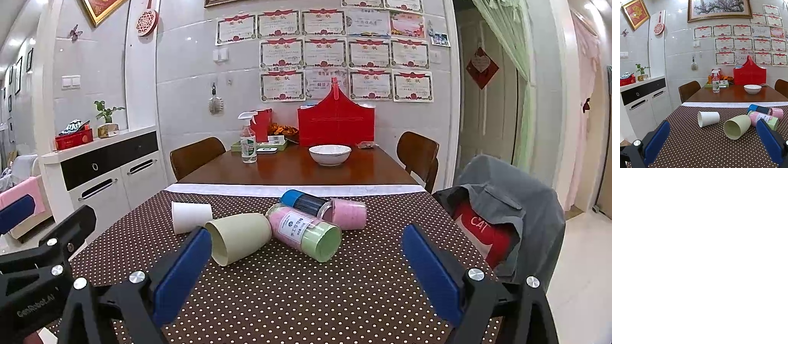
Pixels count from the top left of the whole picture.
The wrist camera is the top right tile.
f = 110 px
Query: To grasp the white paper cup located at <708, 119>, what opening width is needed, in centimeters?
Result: About 6.1 cm.
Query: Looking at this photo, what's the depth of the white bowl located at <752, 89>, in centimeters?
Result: Its depth is about 85.3 cm.
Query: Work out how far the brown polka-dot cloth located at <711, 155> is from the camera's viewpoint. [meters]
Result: Its depth is about 0.291 m.
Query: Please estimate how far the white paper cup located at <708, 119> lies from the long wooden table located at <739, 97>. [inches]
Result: Roughly 18.1 in in a straight line.
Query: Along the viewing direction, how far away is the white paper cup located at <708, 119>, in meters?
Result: Somewhere near 0.442 m.
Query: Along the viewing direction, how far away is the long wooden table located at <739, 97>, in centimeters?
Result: The long wooden table located at <739, 97> sits about 83.1 cm away.
